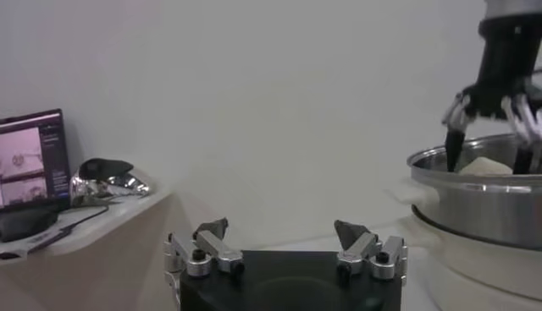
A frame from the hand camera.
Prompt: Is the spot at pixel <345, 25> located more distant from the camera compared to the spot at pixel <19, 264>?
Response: no

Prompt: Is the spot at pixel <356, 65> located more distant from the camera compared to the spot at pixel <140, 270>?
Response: no

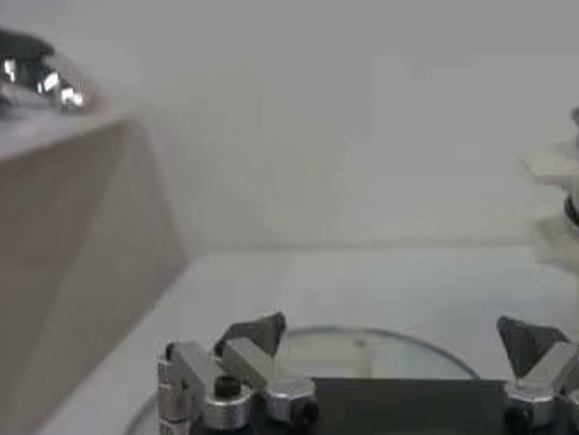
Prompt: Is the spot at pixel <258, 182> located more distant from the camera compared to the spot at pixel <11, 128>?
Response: yes

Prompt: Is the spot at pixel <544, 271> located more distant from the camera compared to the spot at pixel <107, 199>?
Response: no

